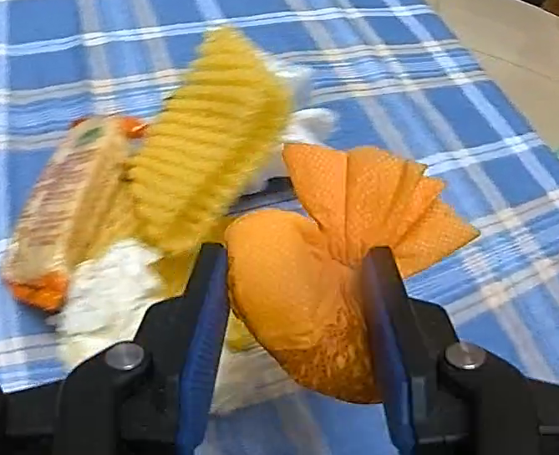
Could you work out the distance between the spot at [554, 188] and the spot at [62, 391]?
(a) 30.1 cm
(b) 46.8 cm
a
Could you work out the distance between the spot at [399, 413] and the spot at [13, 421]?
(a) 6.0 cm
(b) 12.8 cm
a
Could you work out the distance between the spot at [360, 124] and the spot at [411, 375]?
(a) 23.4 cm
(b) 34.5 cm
a
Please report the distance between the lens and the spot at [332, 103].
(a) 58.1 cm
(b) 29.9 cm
b
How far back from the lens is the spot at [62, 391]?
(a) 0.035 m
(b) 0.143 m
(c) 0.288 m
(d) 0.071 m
d
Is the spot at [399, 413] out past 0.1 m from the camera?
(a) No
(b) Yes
a
